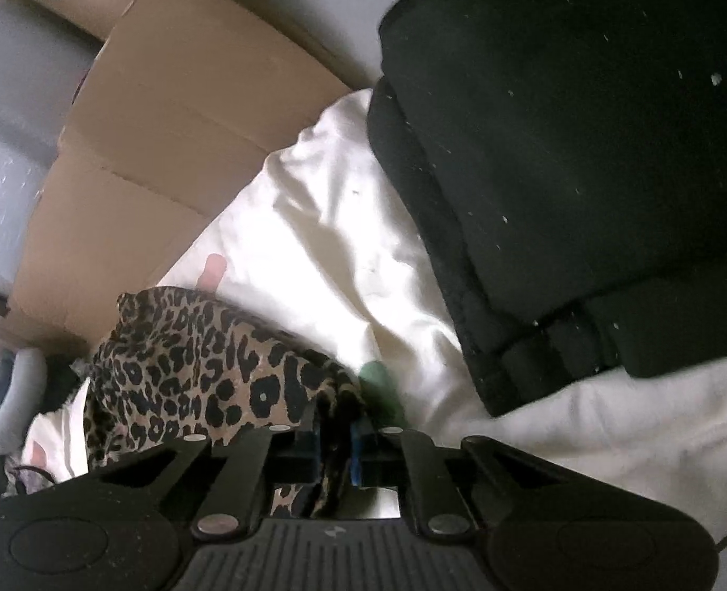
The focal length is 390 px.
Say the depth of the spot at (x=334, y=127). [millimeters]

275 millimeters

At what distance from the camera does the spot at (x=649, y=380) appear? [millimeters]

92 millimeters

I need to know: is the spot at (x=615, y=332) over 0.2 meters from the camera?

No

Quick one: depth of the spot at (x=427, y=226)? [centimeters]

17.2 centimeters

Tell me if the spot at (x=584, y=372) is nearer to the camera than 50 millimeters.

No

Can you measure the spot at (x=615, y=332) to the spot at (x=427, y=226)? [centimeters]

9.5 centimeters

